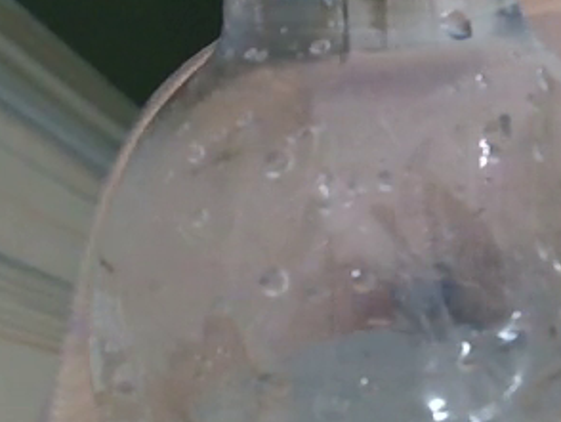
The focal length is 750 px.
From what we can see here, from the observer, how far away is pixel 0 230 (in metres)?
0.467

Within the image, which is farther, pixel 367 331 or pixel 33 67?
pixel 33 67

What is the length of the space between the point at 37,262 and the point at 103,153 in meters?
0.106

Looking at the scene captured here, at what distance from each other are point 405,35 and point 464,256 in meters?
0.019

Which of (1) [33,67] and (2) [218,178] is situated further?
(1) [33,67]

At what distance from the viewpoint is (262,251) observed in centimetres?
6.2

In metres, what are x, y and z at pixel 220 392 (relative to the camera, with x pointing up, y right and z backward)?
(-0.014, -0.005, -0.061)

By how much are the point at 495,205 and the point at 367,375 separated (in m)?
0.017

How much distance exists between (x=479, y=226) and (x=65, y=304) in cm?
47.2

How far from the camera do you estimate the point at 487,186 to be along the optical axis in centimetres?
5.9

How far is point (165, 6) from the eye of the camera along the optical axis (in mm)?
1691

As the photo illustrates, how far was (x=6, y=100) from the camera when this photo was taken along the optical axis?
1.613ft

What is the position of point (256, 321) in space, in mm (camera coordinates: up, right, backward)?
(-9, -2, -61)

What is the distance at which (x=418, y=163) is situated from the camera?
0.059 meters

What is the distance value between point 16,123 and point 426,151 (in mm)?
473

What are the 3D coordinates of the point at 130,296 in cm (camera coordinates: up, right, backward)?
(-0.8, -1.3, -6.8)

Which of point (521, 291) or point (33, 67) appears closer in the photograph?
point (521, 291)

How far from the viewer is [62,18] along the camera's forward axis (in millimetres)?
1824

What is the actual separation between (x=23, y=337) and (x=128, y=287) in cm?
42.4

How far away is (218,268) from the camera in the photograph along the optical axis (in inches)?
2.49

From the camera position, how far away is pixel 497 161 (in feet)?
0.195
